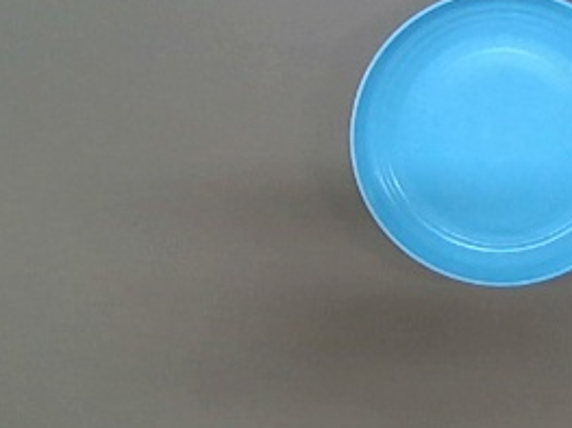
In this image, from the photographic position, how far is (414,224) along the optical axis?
567mm

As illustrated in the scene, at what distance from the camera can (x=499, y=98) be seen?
0.542 m

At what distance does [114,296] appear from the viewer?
64.4 cm

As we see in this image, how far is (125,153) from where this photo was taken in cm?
61.4

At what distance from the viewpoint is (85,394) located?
670 millimetres

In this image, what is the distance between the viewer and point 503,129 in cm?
54.6

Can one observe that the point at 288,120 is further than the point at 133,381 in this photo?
No

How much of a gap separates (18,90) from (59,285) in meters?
0.142

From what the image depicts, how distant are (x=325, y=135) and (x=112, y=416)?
0.884 feet

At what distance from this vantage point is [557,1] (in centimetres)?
49.7

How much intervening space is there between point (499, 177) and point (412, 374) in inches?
6.31

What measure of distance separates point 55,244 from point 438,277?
0.897 feet

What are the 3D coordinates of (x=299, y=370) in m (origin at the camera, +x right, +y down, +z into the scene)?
(0.012, 0.113, 0.629)

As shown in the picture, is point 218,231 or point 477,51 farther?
point 218,231

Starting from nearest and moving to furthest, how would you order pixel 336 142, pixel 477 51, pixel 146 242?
pixel 477 51
pixel 336 142
pixel 146 242

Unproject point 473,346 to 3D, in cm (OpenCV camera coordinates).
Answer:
(13.4, 9.5, 59.6)

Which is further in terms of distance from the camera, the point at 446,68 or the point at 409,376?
the point at 409,376

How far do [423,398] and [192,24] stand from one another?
0.309m

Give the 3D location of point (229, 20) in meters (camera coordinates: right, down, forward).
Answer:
(-0.036, -0.130, 0.573)

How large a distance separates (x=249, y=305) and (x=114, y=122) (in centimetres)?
15.8

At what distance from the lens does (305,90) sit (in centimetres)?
57.4

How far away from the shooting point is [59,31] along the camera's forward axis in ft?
1.971

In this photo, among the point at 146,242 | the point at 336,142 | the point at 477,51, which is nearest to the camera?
the point at 477,51
